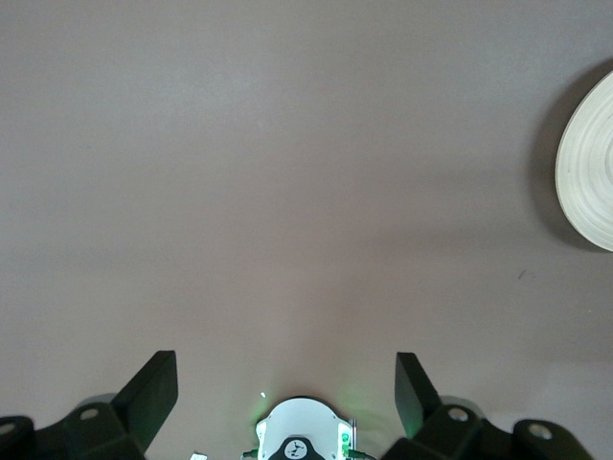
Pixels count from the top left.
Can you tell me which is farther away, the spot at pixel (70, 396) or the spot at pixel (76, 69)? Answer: That would be the spot at pixel (70, 396).
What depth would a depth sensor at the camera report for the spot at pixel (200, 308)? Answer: Maybe 67.2 centimeters.
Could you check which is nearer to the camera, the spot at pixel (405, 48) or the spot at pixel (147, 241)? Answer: The spot at pixel (405, 48) is nearer the lens.
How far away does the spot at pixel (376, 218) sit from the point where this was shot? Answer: Looks like 60.4 centimeters.
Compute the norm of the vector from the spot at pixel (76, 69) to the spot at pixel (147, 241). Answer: Around 28.7 centimeters.
